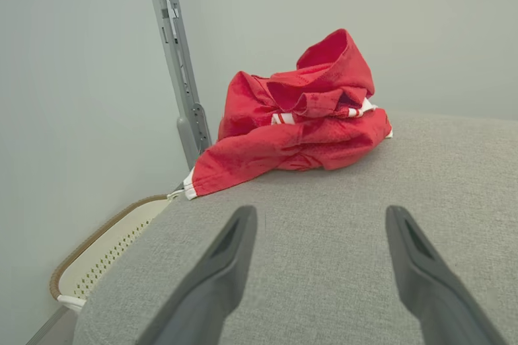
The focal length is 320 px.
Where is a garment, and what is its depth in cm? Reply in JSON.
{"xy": [302, 123], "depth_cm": 32.5}
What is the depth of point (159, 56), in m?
0.757
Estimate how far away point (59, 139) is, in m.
0.545
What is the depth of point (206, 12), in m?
0.830
